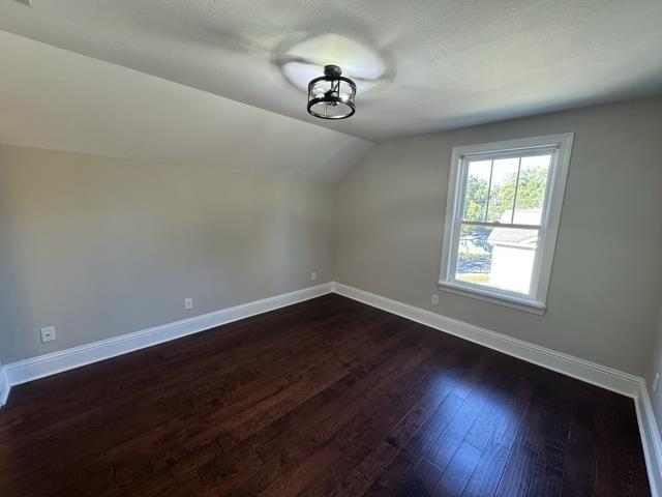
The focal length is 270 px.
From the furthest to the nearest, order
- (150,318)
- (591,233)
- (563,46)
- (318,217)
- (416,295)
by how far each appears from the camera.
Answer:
1. (318,217)
2. (416,295)
3. (150,318)
4. (591,233)
5. (563,46)

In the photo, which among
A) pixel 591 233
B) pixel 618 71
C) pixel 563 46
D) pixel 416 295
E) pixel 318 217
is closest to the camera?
pixel 563 46

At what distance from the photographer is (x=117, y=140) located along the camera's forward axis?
2.26 meters

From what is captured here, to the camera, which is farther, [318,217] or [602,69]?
[318,217]

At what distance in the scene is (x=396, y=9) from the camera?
1.19 meters

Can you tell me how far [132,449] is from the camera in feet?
5.40

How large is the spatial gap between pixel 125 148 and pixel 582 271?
4115 mm

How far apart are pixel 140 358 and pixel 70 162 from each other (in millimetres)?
1800

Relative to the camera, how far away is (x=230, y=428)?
182cm

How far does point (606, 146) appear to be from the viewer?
2211 millimetres

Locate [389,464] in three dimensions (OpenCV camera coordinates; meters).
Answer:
(0.34, 1.27, 1.60)

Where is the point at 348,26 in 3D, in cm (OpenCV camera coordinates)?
(8, -106, 130)

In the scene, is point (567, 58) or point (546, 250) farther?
point (546, 250)

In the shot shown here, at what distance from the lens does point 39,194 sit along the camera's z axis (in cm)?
213

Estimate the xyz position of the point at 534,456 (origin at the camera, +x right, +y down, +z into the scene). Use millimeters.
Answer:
(1261, 1287, 1694)

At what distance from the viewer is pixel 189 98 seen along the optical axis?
7.09 ft

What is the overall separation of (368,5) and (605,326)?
117 inches

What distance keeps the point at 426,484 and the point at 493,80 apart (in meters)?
2.51

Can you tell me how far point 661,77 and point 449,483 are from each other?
2.78 meters

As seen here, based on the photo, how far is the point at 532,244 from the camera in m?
2.67

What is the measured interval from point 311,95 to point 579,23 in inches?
52.6

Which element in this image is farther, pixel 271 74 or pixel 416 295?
pixel 416 295

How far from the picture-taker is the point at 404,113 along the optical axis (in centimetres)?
252
